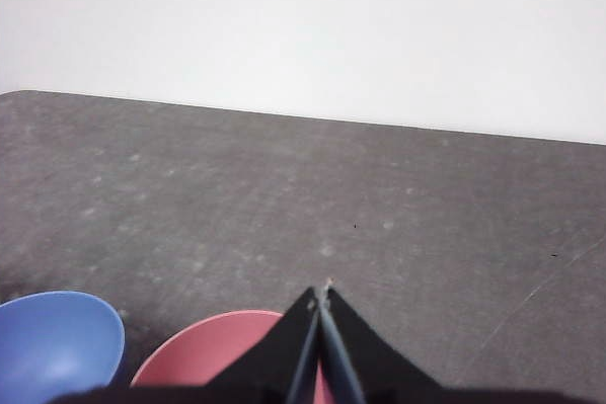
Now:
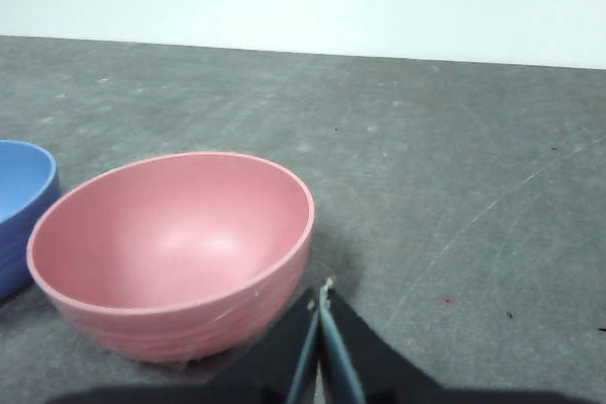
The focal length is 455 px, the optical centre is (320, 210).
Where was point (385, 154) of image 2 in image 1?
[401, 260]
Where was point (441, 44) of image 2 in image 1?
[450, 115]
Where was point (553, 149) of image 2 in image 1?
[554, 256]
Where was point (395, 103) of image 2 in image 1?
[408, 191]
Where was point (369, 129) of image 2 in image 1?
[385, 226]
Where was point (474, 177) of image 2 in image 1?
[482, 292]
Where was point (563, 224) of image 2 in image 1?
[560, 353]
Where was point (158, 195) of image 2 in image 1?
[210, 347]
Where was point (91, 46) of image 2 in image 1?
[118, 107]
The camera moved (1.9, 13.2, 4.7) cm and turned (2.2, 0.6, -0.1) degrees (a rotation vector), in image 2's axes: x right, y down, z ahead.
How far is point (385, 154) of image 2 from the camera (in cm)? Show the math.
In image 1: (401, 260)
Lens distortion: small
Without the rotation = (401, 260) rotated by (-2.2, -0.6, 0.1) degrees = (396, 278)
Disparity in y = 278 - 154 = 124 px
Pixels from centre = 278 - 210 = 68 px
Depth = (focal length × move down - pixels from centre × move ahead) / disparity = (455 × 13.2 - 68 × 4.7) / 124 = (6006 - 319.6) / 124 = 5686.4 / 124 = 45.9 cm
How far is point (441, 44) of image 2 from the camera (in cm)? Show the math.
In image 1: (450, 115)
Lens distortion: small
Without the rotation = (450, 115) rotated by (-2.2, -0.6, 0.1) degrees = (444, 134)
Disparity in y = 134 - 44 = 90 px
Pixels from centre = 134 - 210 = -76 px
Depth = (focal length × move down - pixels from centre × move ahead) / disparity = (455 × 13.2 - (-76) × 4.7) / 90 = (6006 - (-357.2)) / 90 = 6363.2 / 90 = 70.7 cm
